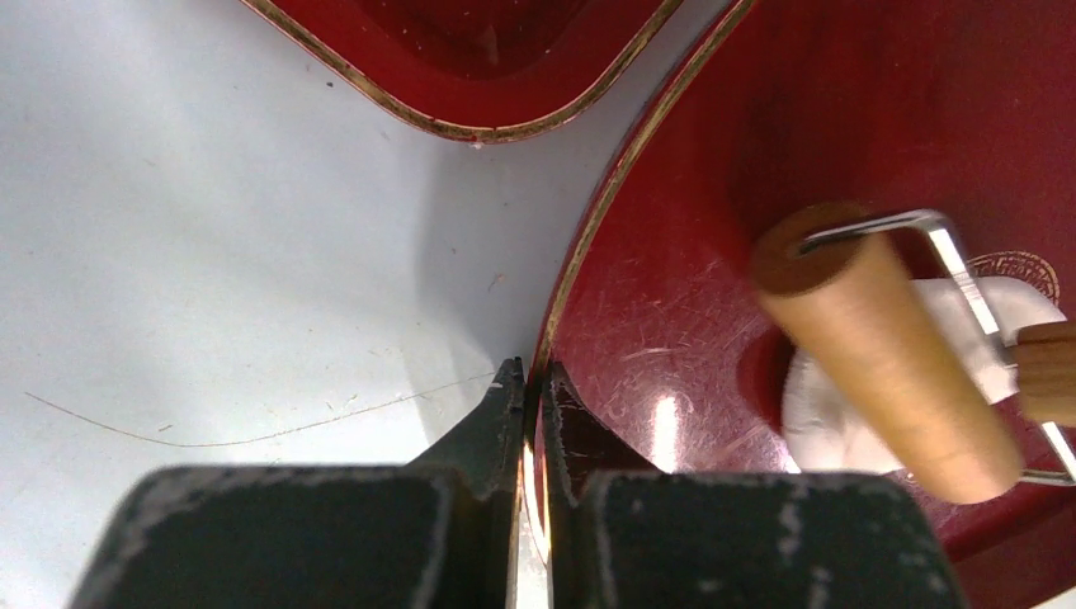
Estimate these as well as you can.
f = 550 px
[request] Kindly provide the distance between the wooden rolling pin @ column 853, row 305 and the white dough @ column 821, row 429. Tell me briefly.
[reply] I get 54 mm.
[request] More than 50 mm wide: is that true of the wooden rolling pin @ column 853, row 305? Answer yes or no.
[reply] No
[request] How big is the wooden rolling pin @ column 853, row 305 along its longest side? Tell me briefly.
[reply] close to 92 mm
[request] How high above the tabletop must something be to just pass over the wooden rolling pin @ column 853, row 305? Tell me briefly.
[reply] It reaches 49 mm.
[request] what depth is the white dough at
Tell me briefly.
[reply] About 163 mm.
